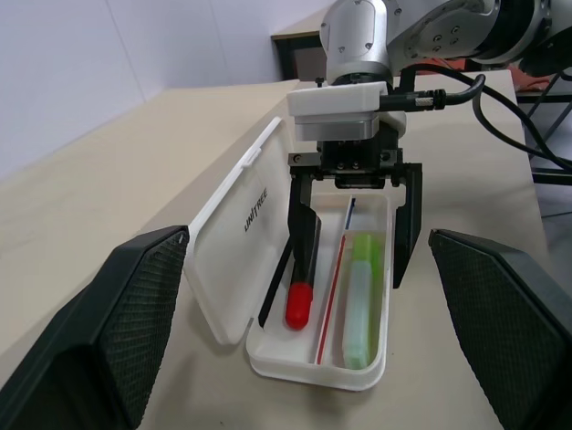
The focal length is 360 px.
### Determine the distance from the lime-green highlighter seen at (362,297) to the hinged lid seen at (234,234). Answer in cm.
10.0 cm

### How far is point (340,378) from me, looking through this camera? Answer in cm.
19.9 cm

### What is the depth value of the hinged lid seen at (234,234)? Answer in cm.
22.7 cm

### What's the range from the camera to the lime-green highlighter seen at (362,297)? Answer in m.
0.251 m

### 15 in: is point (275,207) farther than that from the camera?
No

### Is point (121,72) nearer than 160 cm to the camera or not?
Yes

